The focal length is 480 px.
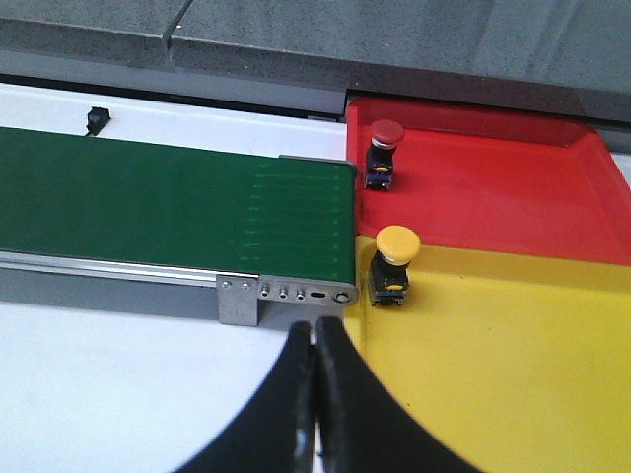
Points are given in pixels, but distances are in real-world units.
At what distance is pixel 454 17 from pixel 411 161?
24.6cm

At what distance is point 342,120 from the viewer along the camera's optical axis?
2.186ft

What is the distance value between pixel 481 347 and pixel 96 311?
34.0cm

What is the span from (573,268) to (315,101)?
14.38 inches

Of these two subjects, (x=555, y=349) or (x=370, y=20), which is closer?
(x=555, y=349)

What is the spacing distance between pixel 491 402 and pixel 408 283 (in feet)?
0.38

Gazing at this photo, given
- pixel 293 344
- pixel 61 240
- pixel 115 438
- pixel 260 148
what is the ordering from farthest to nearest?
pixel 260 148 > pixel 61 240 > pixel 115 438 > pixel 293 344

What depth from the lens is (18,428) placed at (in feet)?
1.16

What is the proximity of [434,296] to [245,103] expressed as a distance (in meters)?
0.36

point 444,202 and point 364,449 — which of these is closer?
point 364,449

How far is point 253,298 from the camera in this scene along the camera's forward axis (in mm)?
397

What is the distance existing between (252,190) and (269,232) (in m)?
0.05

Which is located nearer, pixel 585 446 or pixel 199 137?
pixel 585 446

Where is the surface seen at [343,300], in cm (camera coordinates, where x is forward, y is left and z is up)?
(39.3, -2.5, -6.1)

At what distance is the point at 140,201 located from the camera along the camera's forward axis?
0.42 meters

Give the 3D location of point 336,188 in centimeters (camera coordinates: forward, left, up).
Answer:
(46.1, -2.3, 3.5)

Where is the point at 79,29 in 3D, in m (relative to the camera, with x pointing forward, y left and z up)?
(0.573, 0.273, 0.229)

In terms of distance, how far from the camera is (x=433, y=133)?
650mm

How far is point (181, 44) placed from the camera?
1.917 feet

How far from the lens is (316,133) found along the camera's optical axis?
2.102 ft

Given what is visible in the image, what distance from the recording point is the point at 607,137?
0.65 metres

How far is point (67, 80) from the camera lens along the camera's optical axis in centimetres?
64.5

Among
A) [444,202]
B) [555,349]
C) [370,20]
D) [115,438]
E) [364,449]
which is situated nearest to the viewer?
[364,449]
